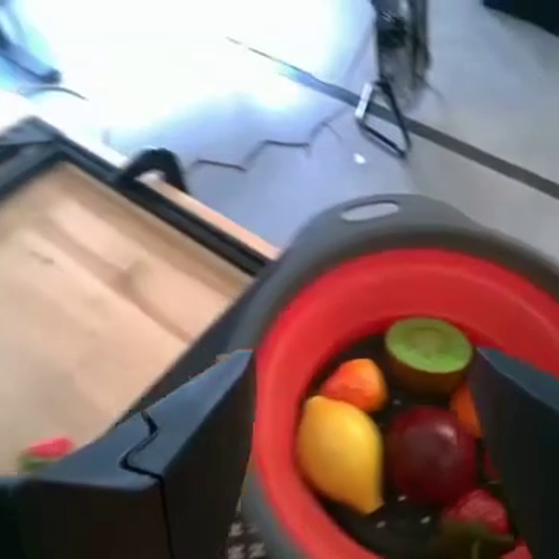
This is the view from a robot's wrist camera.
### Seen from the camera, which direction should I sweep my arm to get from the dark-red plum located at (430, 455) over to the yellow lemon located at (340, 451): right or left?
Left.

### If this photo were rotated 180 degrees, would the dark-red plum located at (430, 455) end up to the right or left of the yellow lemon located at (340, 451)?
Left.

